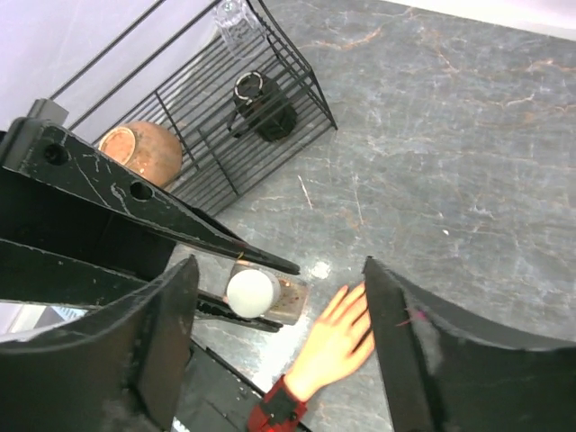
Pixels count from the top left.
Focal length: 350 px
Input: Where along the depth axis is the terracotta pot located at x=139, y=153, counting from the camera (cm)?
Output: Roughly 48.7 centimetres.
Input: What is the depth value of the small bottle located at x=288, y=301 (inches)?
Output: Close to 6.0 inches.
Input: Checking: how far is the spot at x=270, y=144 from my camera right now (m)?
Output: 0.654 metres, roughly.
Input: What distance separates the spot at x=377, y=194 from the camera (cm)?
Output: It's roughly 56.8 centimetres from the lens.
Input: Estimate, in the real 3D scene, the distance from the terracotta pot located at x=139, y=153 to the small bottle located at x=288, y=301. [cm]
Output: About 41.1 centimetres apart.
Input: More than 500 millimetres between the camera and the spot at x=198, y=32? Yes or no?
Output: yes
